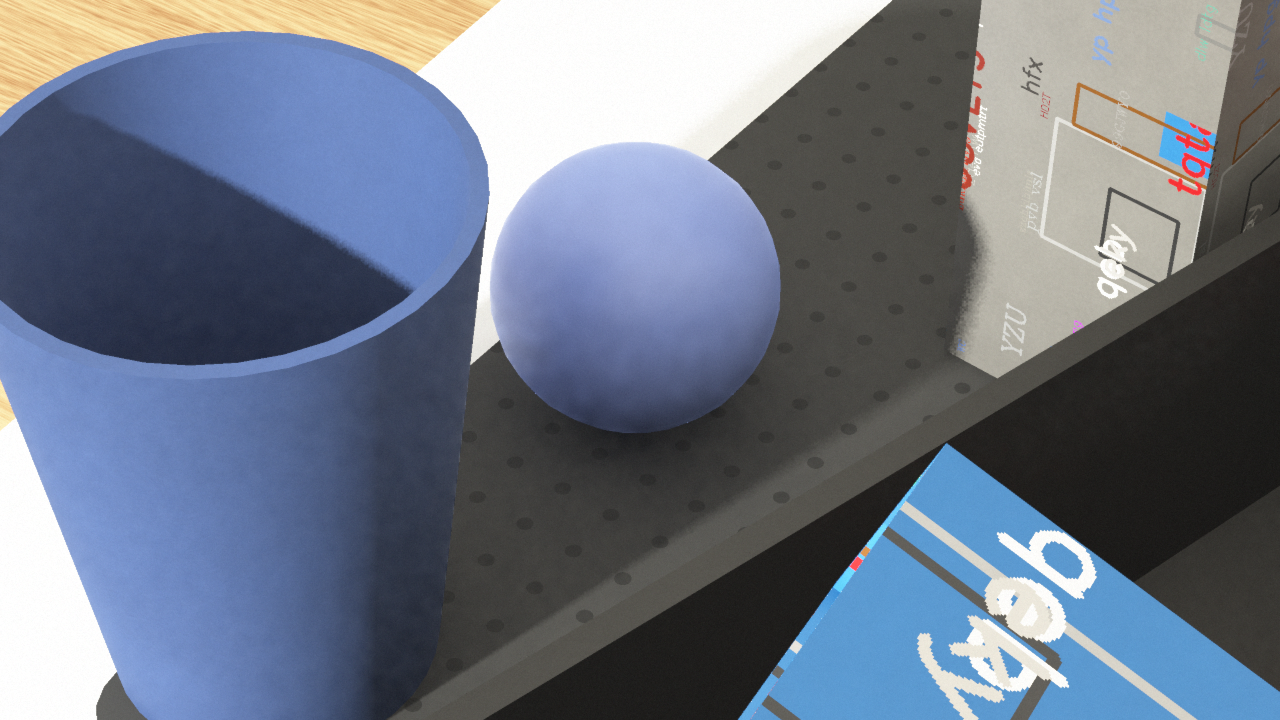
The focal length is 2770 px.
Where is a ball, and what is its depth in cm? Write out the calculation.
Location: (634, 287)
Edge pixels: (635, 141), (635, 432)
Span in pixels = 432 − 141 = 291 px
Actual span ≈ 5.6 cm
Distance = focal length × actual span / span in pixels = 2770 × 5.6 / 291 = 53.3 cm
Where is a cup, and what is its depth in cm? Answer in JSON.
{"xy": [264, 467], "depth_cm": 42.8}
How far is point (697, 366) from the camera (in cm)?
52.0
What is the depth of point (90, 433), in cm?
42.6
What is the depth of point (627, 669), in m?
0.420
